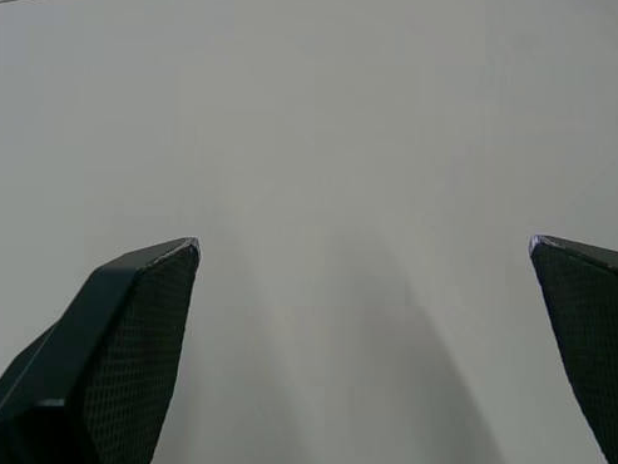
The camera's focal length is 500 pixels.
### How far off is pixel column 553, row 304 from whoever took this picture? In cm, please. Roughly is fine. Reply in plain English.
The z-distance from the camera to pixel column 553, row 304 is 9 cm.

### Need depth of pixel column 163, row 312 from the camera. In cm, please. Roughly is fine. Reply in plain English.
Pixel column 163, row 312 has a depth from the camera of 8 cm.

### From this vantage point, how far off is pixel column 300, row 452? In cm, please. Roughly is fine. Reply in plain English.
Measured from the camera, pixel column 300, row 452 is 13 cm away.

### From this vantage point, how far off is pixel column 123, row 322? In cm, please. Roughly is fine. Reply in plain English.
The camera sees pixel column 123, row 322 at a depth of 7 cm.

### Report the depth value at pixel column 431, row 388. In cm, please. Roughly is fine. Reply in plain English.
Looking through the camera, pixel column 431, row 388 is about 14 cm away.

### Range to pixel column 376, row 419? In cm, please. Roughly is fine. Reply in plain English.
Pixel column 376, row 419 sits 13 cm from the camera.

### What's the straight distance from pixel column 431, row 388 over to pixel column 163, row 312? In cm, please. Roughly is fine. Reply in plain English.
The estimated distance from pixel column 163, row 312 to pixel column 431, row 388 is 8 cm.

